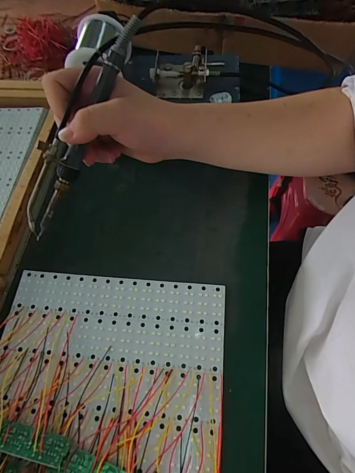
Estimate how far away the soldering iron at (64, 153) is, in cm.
26.6
